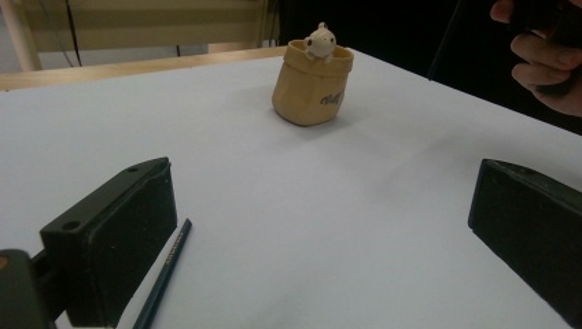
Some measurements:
Find the depth of the spot at (463, 158). A rough figure will do. ~0.34 m
Find the depth of the spot at (293, 14). A rough figure will do. ~1.49 m
Find the depth of the spot at (310, 265). A rough figure will do. ~0.19 m
Find the depth of the spot at (144, 151). A rough figure will do. ~0.25 m
Find the depth of the spot at (258, 77). A rough figure will do. ~0.44 m
Find the depth of the spot at (581, 230). A rough figure will do. ~0.06 m
From the camera, how far is the spot at (47, 139)? A rough figure will do. ~0.24 m
Give the 3D distance separating the spot at (144, 151) and the spot at (310, 265). A rough figure will do. ~0.17 m
